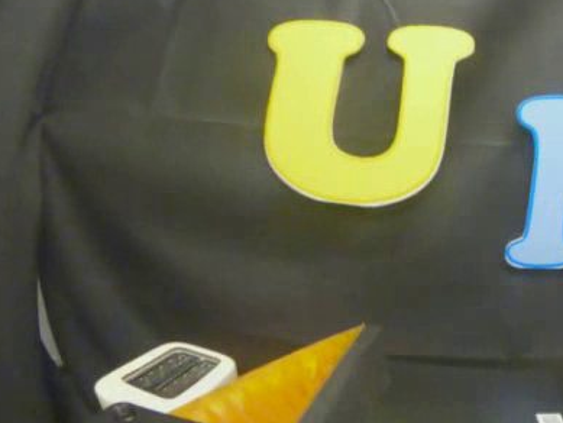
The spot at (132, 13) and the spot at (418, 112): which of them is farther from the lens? the spot at (132, 13)
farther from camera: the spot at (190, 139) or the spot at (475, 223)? the spot at (190, 139)
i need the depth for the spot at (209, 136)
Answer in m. 0.821 meters
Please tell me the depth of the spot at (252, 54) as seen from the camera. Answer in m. 0.798 meters
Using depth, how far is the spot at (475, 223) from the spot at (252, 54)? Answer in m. 0.510 meters
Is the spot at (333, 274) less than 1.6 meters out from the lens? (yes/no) yes
